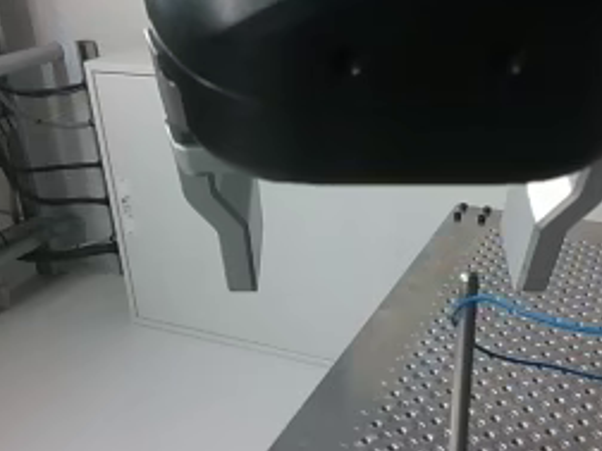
Question: Report the depth value at the surface at <118, 304>. I need it in meters. Return JSON.
Answer: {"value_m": 2.09}

Question: Which sits closer to the camera, the upright post at <462, 387> or the surface at <333, 196>, in this frame? Return JSON.
Answer: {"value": "upright post at <462, 387>"}

Question: I'd like to know which is nearer the camera: the surface at <77, 244> or the surface at <314, 280>. Return JSON.
Answer: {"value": "surface at <314, 280>"}

Question: What distance is the surface at <275, 273> from the camera at, in meters? Return JSON.
Answer: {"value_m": 1.71}

Question: The surface at <445, 254> is how far from the camera, in meters? Return JSON.
Answer: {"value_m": 0.80}

Question: how far is the upright post at <462, 387> from the surface at <118, 304> in real life
I need it in meters. Return JSON.
Answer: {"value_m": 1.76}

Question: Report the depth value at the surface at <560, 337>. I need it in meters. Return JSON.
Answer: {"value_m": 0.63}

